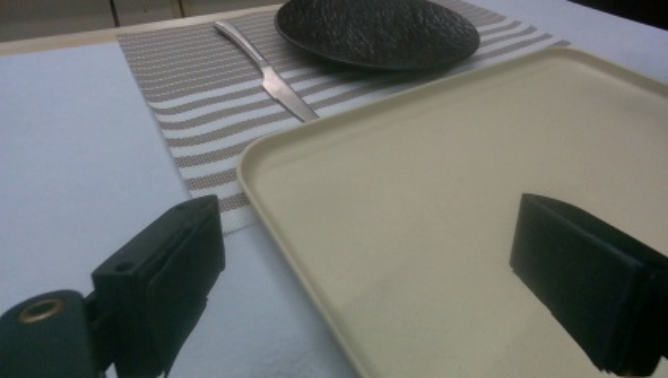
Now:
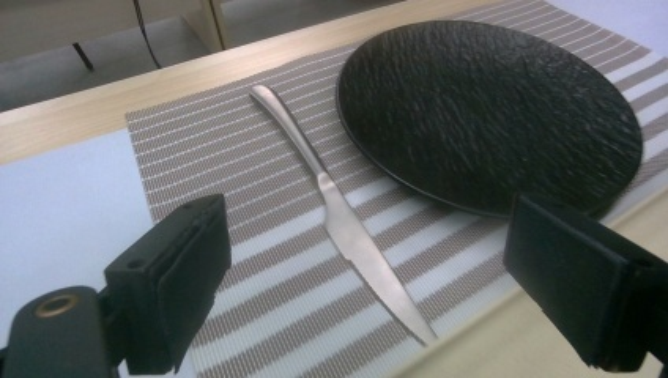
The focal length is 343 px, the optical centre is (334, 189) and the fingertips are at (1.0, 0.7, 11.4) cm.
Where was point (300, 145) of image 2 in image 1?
[248, 49]
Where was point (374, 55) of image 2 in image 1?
[305, 3]
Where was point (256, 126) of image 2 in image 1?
[217, 43]
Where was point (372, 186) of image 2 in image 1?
[299, 70]
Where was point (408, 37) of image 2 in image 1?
out of view
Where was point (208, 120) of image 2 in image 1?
[182, 39]
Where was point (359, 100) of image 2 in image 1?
[293, 23]
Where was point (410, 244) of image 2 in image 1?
[322, 94]
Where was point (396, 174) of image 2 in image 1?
[319, 52]
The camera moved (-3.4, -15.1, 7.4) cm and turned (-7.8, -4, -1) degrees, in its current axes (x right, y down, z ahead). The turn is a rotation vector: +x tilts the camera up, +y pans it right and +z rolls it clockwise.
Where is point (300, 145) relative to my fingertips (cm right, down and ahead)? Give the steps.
In image 1: (248, 49)
Lens distortion: small
With the camera's turn undone = (248, 49) rotated by (7.8, 4, 1) degrees = (271, -8)
Parallax in y = -8 - 145 = -153 px
Pixels from centre = -8 - 189 = -197 px
Depth = (focal length × move down - pixels from centre × move ahead) / parallax = (343 × (-15.1) - (-197) × 7.4) / (-153) = (-5179.3 - (-1457.8)) / (-153) = -3721.5 / (-153) = 24.3 cm
Right of the camera = (x - centre x) × depth / focal length = (300 - 334) × 24.3 / 343 = -2.4 cm
Down from the camera = (y - centre y) × depth / focal length = (145 - 189) × 24.3 / 343 = -3.1 cm
From the fingertips = (right, down, depth) - fingertips = (-2.4, -3.1, 24.3) - (1.0, 0.7, 11.4) = (-3.4, -3.8, 12.9) cm
Between the fingers? no
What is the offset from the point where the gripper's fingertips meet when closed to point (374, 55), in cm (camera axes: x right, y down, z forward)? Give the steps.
In image 1: (305, 3)
Lens distortion: small
With the camera's turn undone = (305, 3) rotated by (7.8, 4, 1) degrees = (331, -62)
Parallax in y = -62 - 55 = -117 px
Pixels from centre = -62 - 189 = -251 px
Depth = (focal length × move down - pixels from centre × move ahead) / parallax = (343 × (-15.1) - (-251) × 7.4) / (-117) = (-5179.3 - (-1857.4)) / (-117) = -3321.9 / (-117) = 28.4 cm
Right of the camera = (x - centre x) × depth / focal length = (374 - 334) × 28.4 / 343 = 3.3 cm
Down from the camera = (y - centre y) × depth / focal length = (55 - 189) × 28.4 / 343 = -11.1 cm
From the fingertips = (right, down, depth) - fingertips = (3.3, -11.1, 28.4) - (1.0, 0.7, 11.4) = (2.3, -11.8, 17.0) cm
Between the fingers? no
